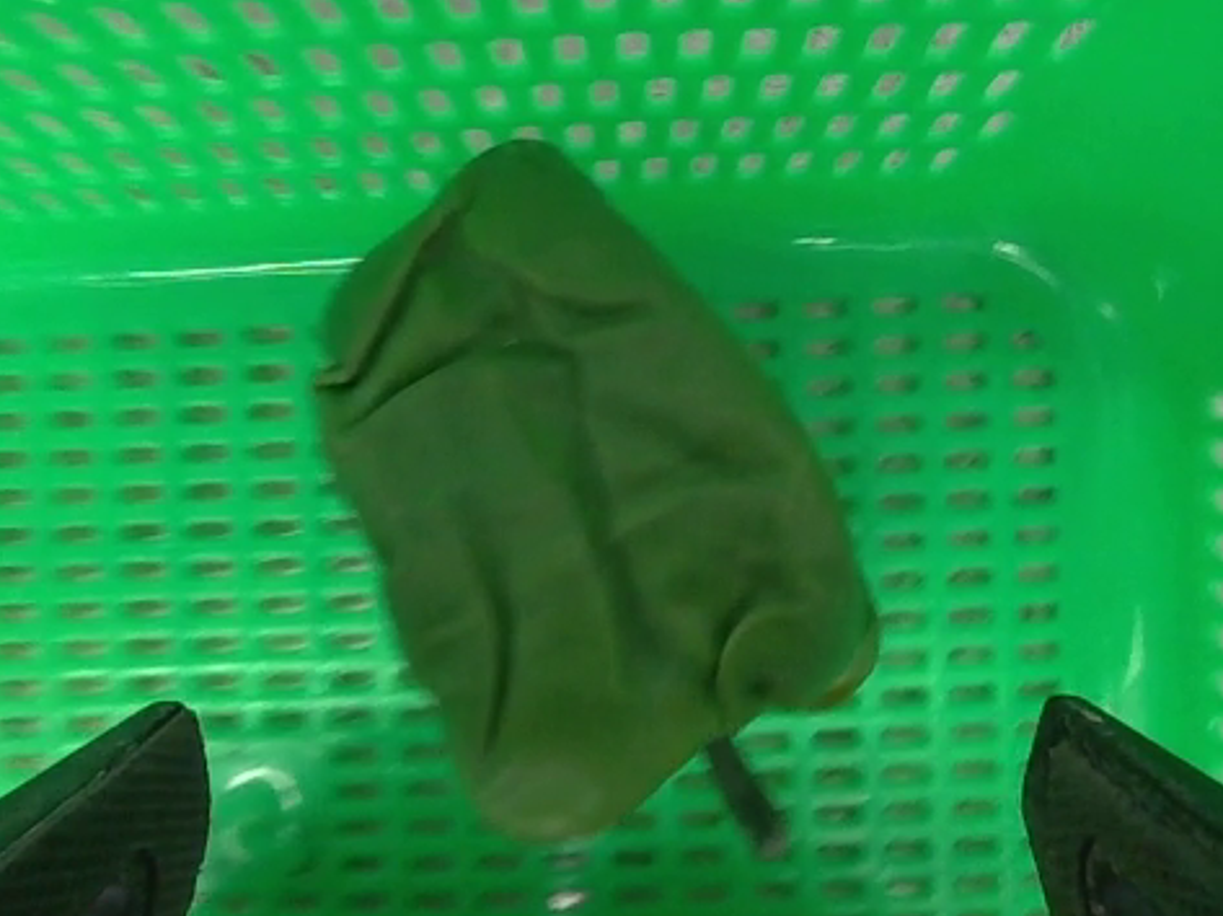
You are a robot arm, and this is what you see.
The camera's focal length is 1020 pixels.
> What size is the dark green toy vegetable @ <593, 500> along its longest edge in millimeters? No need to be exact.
~70 mm
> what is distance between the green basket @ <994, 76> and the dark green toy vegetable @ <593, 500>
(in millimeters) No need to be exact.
~73 mm
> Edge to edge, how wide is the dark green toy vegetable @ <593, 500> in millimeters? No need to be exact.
~49 mm
